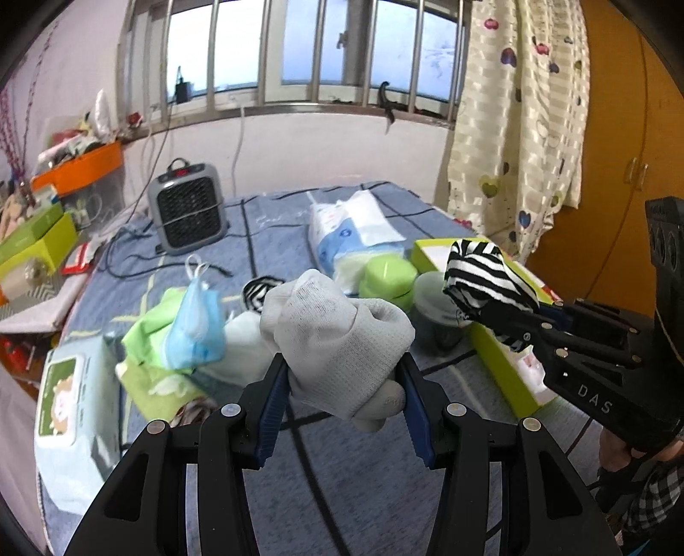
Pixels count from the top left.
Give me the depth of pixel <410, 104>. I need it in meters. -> 0.599 m
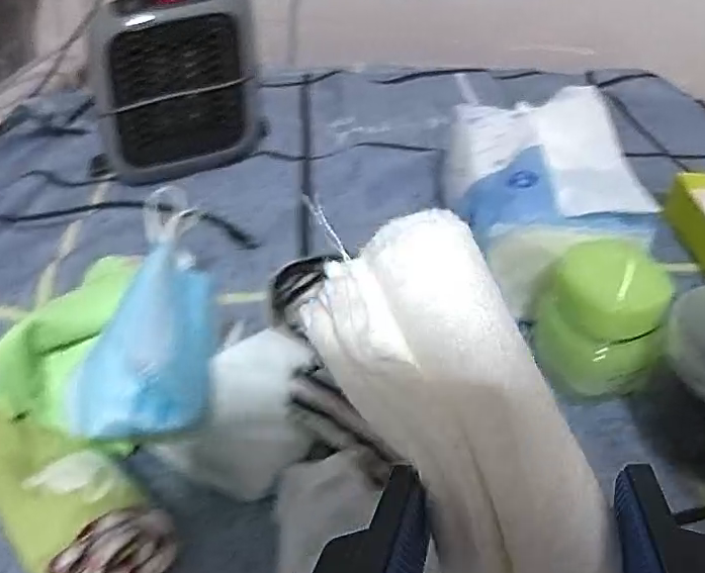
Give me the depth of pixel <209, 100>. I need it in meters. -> 0.408 m
